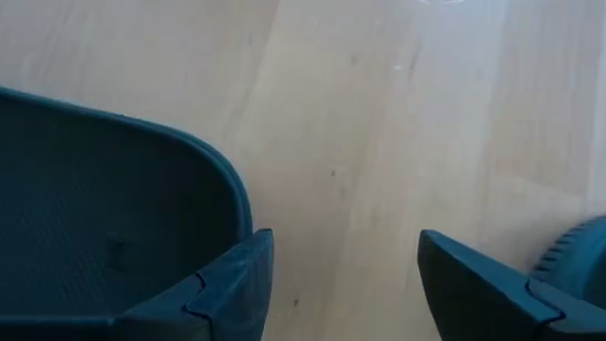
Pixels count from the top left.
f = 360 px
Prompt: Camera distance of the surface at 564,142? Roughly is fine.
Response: Approximately 6 inches.

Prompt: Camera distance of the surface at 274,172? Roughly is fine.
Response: Approximately 5 inches.

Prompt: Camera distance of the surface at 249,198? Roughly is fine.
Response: Approximately 5 inches.

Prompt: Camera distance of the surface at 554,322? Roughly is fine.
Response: Approximately 2 inches.

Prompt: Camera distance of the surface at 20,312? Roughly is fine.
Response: Approximately 4 inches.

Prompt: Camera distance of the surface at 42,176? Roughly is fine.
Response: Approximately 5 inches.

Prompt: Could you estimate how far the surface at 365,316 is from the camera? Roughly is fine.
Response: Approximately 5 inches.

